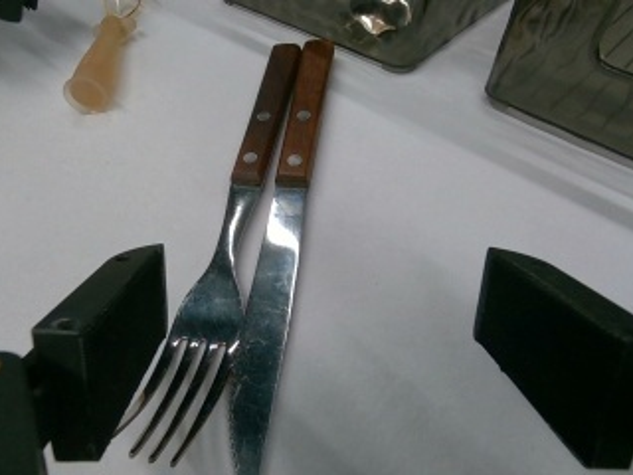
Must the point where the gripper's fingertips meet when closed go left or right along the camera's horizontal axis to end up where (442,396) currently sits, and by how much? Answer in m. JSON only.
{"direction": "right", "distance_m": 0.036}

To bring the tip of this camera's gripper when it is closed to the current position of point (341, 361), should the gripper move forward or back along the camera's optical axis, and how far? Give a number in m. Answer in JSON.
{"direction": "forward", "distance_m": 0.018}

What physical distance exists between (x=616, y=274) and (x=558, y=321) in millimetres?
92

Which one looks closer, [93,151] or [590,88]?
[590,88]

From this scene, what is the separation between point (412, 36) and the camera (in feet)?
0.678

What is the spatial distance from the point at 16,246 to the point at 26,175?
4.3 centimetres

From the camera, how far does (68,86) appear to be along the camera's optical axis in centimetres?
20.2

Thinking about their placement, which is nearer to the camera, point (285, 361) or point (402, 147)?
point (285, 361)

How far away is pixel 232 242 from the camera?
0.156m

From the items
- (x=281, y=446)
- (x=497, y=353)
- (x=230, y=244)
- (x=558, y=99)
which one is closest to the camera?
(x=497, y=353)

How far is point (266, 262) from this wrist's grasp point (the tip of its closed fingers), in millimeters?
42

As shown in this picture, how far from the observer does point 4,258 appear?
157mm

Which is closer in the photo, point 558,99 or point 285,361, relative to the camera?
point 285,361

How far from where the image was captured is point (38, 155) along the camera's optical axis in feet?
0.632

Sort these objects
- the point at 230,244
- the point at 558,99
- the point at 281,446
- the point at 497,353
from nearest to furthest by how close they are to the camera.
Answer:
the point at 497,353 < the point at 281,446 < the point at 230,244 < the point at 558,99

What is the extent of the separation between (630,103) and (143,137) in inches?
7.77

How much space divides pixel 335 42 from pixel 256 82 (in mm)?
50

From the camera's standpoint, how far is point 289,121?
0.185 metres

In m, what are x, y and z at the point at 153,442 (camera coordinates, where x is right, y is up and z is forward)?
(-0.046, -0.057, 0.116)

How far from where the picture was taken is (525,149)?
18.6 cm

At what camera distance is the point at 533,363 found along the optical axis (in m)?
0.085

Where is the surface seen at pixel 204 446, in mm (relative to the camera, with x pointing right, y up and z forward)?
(-31, -58, 116)

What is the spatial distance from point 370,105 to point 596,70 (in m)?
0.086

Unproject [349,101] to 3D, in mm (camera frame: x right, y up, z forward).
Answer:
(15, 65, 208)

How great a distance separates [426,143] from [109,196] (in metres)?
0.137

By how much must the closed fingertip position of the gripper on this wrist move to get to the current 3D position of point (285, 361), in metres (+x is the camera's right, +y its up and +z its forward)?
(-0.008, -0.031, 0.019)

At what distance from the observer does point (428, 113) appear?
0.201 meters
